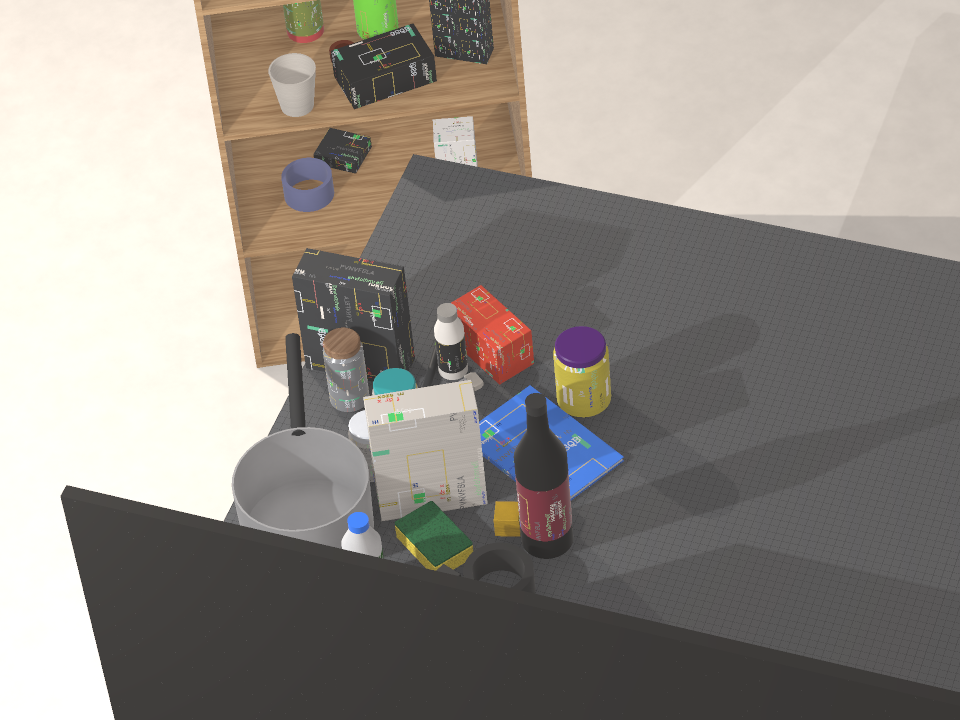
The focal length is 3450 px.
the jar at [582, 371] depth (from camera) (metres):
5.12
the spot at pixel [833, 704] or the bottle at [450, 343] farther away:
bottle at [450, 343]
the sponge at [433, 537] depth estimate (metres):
5.02
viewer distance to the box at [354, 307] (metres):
5.17
